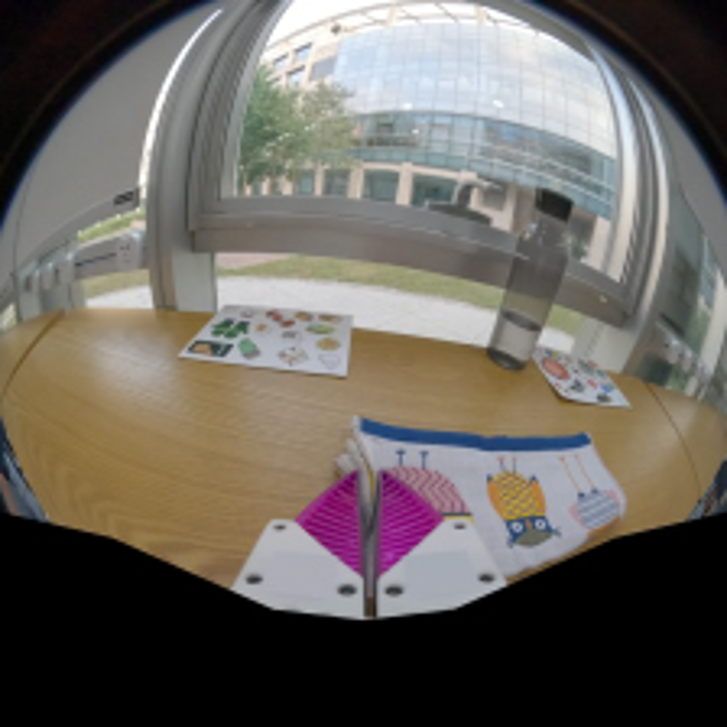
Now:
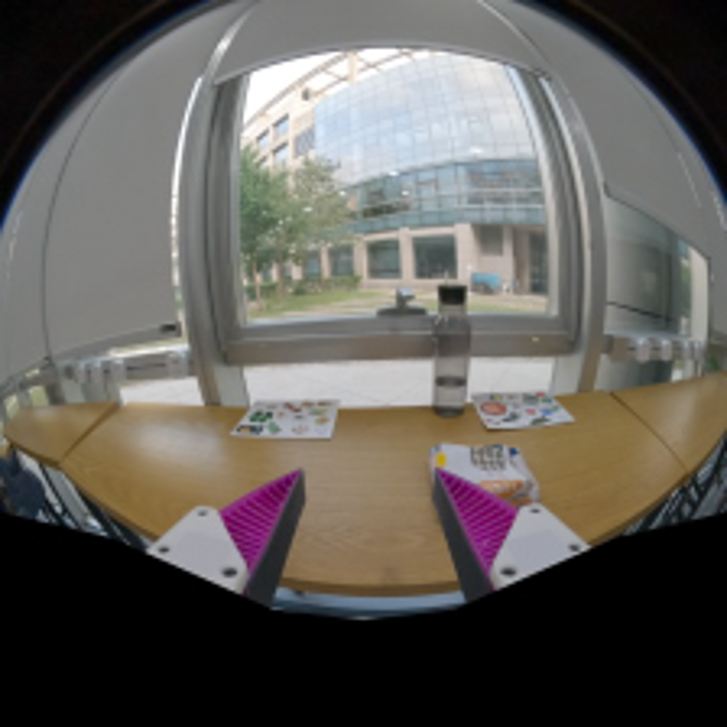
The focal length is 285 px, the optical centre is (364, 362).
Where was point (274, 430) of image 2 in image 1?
[249, 352]
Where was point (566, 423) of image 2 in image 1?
[625, 408]
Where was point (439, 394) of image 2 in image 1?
[502, 336]
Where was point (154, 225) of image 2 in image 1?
[145, 83]
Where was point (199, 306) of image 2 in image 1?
[171, 167]
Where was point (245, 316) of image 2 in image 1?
[231, 186]
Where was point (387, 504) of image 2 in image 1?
hidden
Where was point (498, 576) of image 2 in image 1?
on the gripper
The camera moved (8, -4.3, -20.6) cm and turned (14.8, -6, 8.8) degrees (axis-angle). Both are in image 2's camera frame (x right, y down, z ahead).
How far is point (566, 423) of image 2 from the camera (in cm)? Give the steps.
Match in image 1: (625, 408)
Lens distortion: too large to triangulate
Depth ~ 44.9 cm
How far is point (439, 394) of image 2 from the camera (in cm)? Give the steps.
Match in image 1: (502, 336)
Lens distortion: too large to triangulate
Depth ~ 53.0 cm
